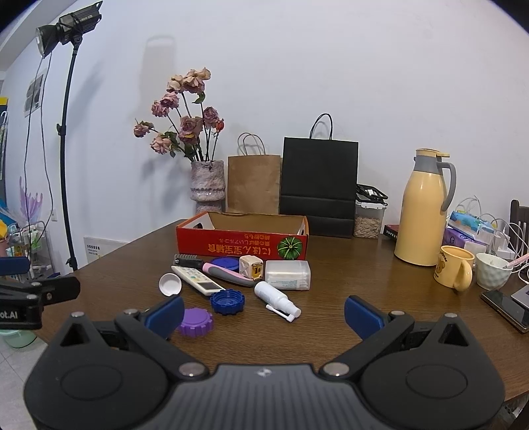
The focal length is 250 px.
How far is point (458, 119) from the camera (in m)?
0.69
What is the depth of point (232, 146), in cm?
91.0
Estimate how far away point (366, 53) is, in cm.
69.4
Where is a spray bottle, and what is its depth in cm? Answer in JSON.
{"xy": [276, 298], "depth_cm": 37.8}
